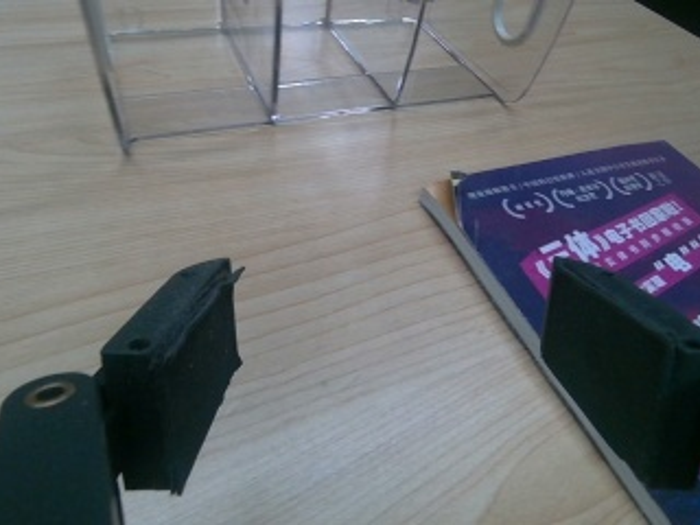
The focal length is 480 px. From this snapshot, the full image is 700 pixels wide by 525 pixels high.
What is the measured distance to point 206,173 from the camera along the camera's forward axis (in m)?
0.234

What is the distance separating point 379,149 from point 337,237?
73mm

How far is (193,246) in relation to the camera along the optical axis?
0.205m

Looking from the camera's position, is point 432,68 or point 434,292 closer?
point 434,292

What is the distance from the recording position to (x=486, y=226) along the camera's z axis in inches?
8.77

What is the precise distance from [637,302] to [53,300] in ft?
0.623

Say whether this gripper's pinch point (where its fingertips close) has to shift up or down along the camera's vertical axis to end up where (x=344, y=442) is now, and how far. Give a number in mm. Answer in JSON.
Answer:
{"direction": "down", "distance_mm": 55}

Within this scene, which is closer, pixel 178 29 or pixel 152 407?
pixel 152 407

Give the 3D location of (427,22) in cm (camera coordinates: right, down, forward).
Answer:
(6.3, -19.5, 38.4)

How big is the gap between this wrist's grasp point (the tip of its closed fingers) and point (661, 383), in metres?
0.058

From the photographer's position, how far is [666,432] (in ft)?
0.233

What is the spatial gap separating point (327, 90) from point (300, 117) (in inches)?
1.39

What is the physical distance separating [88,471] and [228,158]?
21.1 centimetres

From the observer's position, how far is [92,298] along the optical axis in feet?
0.595

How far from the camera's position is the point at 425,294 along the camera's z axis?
20.7 cm

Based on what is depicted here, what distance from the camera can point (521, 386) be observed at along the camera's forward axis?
18.6cm

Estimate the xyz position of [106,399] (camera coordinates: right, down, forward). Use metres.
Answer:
(-0.035, 0.020, 0.066)

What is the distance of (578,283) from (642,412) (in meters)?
0.025

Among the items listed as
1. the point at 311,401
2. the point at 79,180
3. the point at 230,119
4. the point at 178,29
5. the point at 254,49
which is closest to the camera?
the point at 311,401

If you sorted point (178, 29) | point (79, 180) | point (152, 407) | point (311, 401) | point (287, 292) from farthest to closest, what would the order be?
point (178, 29), point (79, 180), point (287, 292), point (311, 401), point (152, 407)

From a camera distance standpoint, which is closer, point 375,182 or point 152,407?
point 152,407

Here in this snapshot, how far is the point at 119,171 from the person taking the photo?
22.6 centimetres

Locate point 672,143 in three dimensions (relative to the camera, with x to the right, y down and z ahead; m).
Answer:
(0.215, -0.080, 0.319)

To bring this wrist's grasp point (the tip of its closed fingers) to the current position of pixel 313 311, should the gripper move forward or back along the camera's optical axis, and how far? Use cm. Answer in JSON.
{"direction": "forward", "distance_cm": 8.0}

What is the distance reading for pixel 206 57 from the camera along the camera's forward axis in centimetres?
30.3

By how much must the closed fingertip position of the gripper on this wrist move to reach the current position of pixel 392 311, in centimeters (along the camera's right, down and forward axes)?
(1.0, 1.4, 8.6)

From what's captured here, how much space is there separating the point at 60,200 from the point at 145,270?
2.29 inches
